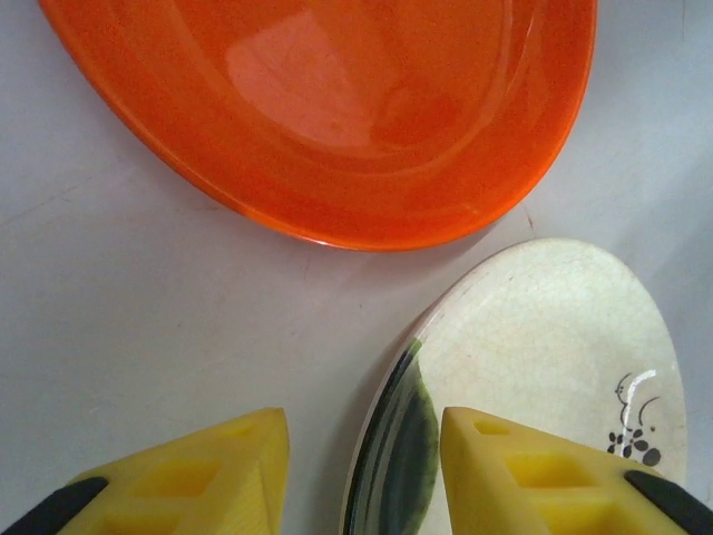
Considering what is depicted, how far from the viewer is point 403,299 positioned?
0.131 metres

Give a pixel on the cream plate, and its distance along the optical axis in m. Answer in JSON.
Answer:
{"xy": [535, 334], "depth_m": 0.155}

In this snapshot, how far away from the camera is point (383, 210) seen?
11.1 cm

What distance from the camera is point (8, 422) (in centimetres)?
8.9

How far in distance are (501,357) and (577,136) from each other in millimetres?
86

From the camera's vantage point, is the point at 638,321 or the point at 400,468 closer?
the point at 400,468

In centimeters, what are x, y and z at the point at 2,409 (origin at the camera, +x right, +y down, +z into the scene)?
(-7.3, 2.9, 8.9)

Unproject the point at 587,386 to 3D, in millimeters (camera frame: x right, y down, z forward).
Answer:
(89, 46, 168)

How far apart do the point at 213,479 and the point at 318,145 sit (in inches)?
3.08

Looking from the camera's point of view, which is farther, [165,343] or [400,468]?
[400,468]

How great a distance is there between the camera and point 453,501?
8.4 cm

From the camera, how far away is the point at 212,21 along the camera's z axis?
0.099 m

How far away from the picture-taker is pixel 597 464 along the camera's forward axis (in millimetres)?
66

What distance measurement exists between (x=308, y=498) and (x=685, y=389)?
0.605ft

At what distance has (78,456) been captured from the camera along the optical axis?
0.095m

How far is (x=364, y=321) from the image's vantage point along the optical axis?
0.125 m

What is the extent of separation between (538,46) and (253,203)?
0.346 feet

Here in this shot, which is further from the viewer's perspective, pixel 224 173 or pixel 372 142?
pixel 372 142
